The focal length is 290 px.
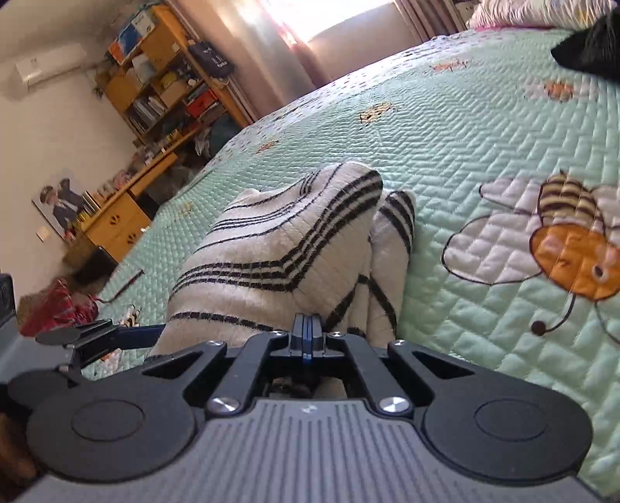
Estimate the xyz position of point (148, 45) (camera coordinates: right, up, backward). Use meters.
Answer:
(-1.365, 1.744, -1.670)

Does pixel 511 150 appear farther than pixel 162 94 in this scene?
No

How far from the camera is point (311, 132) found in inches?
25.50

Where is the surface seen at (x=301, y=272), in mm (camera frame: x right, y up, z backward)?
(-5, -11, -169)

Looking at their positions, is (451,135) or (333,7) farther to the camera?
(333,7)

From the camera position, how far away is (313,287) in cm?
16.3

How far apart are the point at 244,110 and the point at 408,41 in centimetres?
149.3

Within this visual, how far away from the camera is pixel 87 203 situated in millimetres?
1533

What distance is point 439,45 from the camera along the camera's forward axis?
3.162 ft

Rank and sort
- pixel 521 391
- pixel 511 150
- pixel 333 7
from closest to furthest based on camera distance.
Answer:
pixel 521 391
pixel 511 150
pixel 333 7

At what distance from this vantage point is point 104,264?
1.184 metres

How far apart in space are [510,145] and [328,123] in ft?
1.566

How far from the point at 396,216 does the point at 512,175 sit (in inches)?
4.53

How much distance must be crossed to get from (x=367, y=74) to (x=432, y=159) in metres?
1.017

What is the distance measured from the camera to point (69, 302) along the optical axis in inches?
18.78

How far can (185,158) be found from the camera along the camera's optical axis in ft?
7.329

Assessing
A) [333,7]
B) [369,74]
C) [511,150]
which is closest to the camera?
[511,150]

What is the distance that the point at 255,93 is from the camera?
7.028 ft

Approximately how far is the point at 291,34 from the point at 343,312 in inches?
98.74

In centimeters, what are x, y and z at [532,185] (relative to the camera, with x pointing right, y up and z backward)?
(17.4, 5.3, -17.4)

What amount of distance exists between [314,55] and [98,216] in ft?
6.462

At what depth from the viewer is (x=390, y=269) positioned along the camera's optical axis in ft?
0.590

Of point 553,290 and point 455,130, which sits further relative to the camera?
point 455,130
